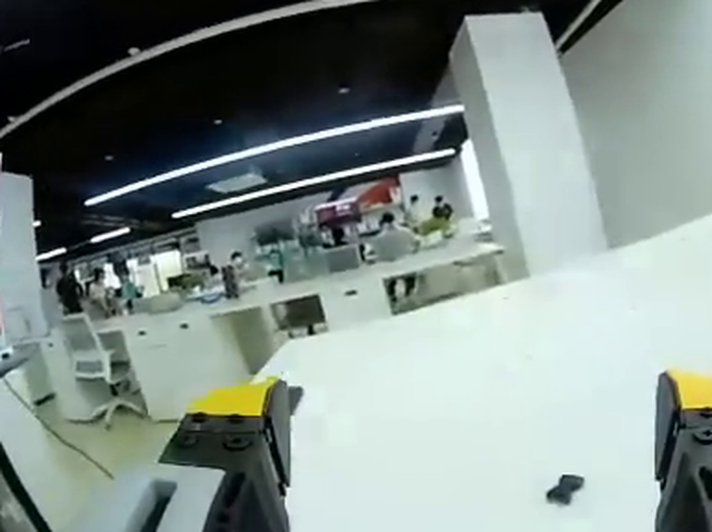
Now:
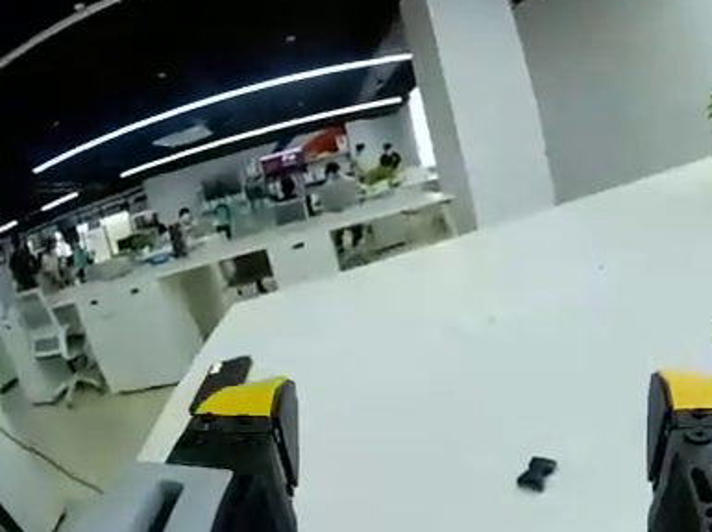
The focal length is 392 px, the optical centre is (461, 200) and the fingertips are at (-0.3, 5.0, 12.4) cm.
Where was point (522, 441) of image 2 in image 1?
[550, 461]
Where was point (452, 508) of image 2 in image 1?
[478, 521]
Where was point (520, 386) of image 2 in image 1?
[554, 415]
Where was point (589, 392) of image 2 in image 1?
[619, 418]
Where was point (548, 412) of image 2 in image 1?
[577, 439]
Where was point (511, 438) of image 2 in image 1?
[539, 460]
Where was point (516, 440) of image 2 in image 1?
[544, 461]
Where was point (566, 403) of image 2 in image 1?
[597, 428]
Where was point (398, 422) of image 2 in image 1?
[433, 445]
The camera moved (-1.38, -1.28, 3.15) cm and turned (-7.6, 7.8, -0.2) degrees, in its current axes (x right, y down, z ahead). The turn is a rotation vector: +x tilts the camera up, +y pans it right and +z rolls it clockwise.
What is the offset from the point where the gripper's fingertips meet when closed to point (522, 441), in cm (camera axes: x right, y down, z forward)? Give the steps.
In image 1: (550, 461)
Lens distortion: too large to triangulate
Depth ≈ 26.7 cm
Right of the camera ≈ 4.9 cm
Down from the camera ≈ 19.2 cm
Offset = (right, down, depth) − fingertips = (4.9, 19.2, 26.7) − (-0.3, 5.0, 12.4) = (5.2, 14.2, 14.3) cm
Between the fingers? no
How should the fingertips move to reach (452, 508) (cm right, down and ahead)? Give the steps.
In image 1: (478, 521)
Lens distortion: too large to triangulate
Depth ≈ 20.8 cm
Right of the camera ≈ -0.6 cm
Down from the camera ≈ 21.2 cm
Offset = (right, down, depth) − fingertips = (-0.6, 21.2, 20.8) − (-0.3, 5.0, 12.4) = (-0.3, 16.2, 8.4) cm
Between the fingers? no
